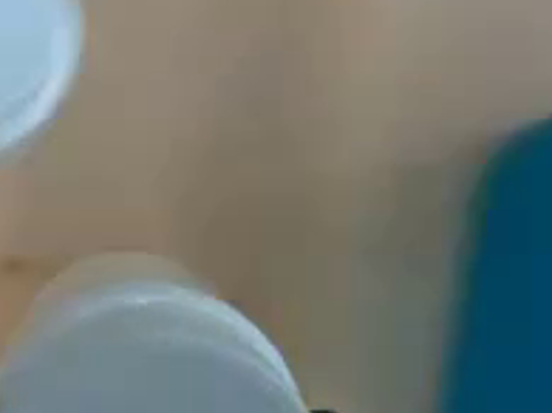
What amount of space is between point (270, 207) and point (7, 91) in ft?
0.302

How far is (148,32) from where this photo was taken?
8.46 inches

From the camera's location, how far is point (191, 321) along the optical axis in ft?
0.317

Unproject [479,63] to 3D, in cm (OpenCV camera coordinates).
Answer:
(4.6, -3.3, 23.6)

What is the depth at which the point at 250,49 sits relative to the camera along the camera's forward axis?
22.1 centimetres

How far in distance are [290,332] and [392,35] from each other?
0.073 meters

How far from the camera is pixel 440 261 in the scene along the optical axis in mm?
232

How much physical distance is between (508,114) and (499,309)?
0.046 m

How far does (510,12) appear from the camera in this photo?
0.239 m

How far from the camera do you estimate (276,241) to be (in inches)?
8.73

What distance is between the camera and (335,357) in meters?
0.225

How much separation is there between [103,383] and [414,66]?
158mm

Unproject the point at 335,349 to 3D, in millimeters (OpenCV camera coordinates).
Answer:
(13, 34, 225)

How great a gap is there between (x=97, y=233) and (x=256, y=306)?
4.1 cm

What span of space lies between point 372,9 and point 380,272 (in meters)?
0.061

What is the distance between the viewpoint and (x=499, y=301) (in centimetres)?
23.5

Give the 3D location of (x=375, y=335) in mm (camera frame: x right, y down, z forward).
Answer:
(23, 31, 228)

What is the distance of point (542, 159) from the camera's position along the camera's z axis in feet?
0.785
